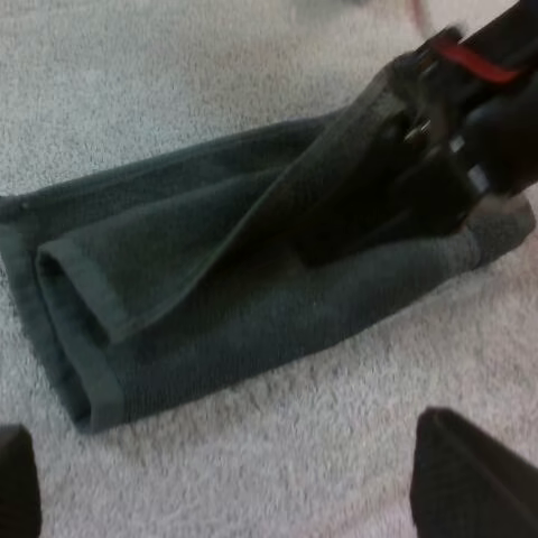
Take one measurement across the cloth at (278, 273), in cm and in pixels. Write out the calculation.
True span ≈ 12.4 cm
Endpoints: (234, 137), (305, 354)
Apparent span = √((305 - 234)² + (354 - 137)²) = 228 px
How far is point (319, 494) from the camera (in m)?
0.312
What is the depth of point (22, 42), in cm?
34.7
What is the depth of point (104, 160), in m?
0.339
